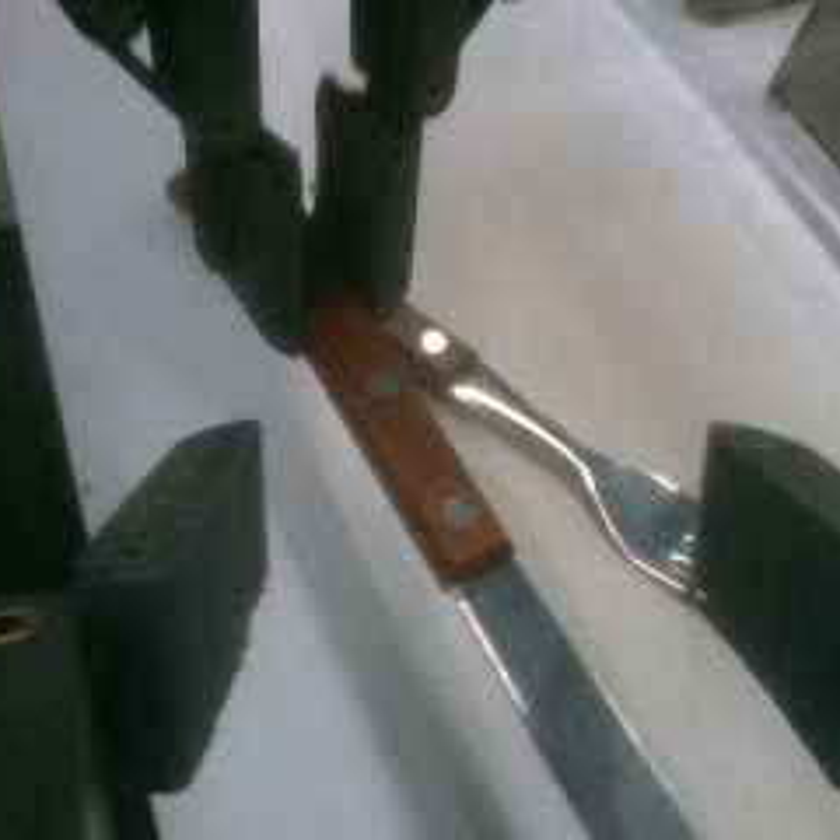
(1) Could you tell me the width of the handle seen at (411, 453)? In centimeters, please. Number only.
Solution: 1.3
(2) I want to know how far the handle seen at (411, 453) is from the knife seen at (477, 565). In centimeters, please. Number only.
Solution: 2.1
